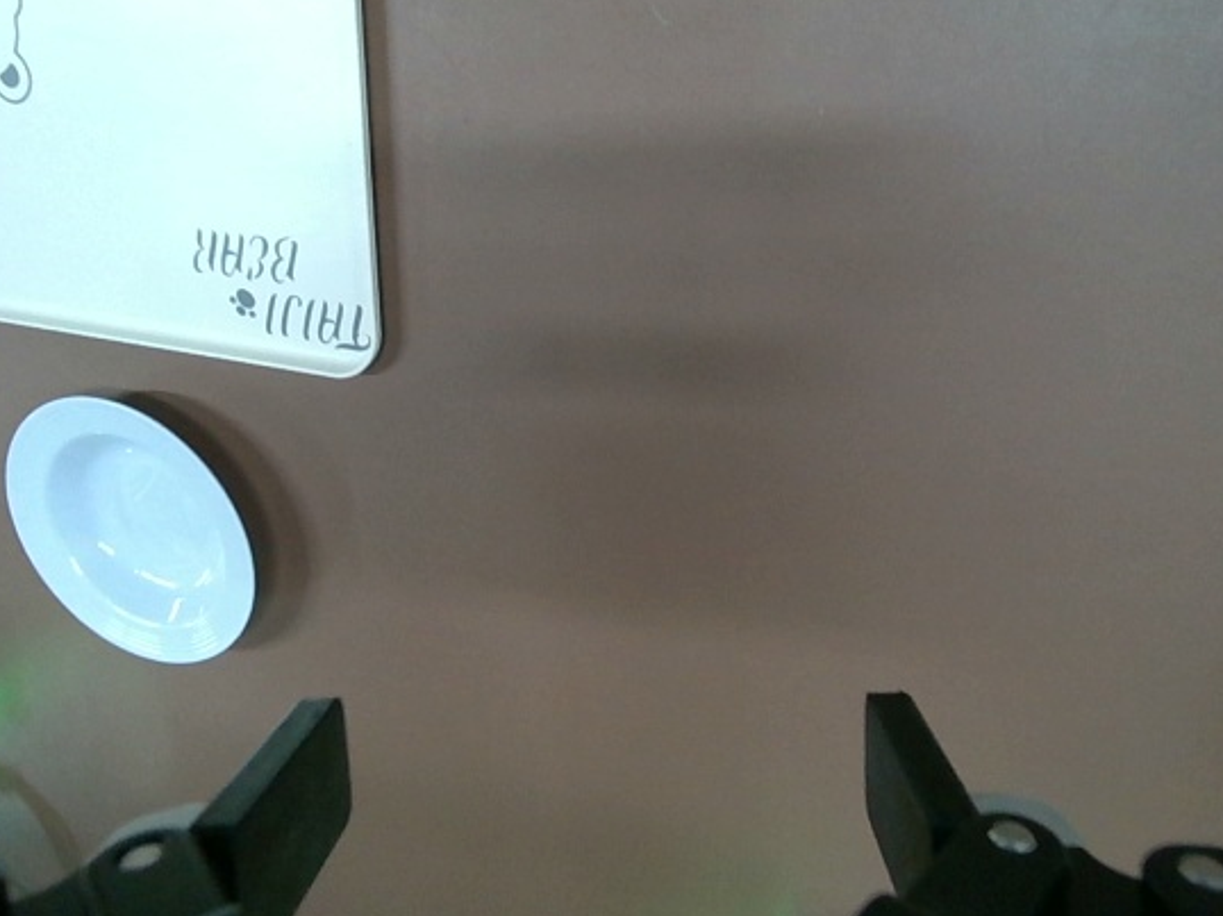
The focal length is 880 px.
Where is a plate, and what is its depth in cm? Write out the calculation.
Location: (128, 526)
Endpoints: (22, 422), (238, 638)
Span in the image = √((238 - 22)² + (638 - 422)²) = 305 px
Actual span ≈ 22.0 cm
Depth = focal length × actual span / span in the image = 880 × 22.0 / 305 = 63.5 cm
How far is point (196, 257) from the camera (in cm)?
58.0
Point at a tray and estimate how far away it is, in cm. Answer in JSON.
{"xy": [153, 180], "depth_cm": 56.9}
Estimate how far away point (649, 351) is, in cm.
51.2
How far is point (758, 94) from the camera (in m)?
0.45
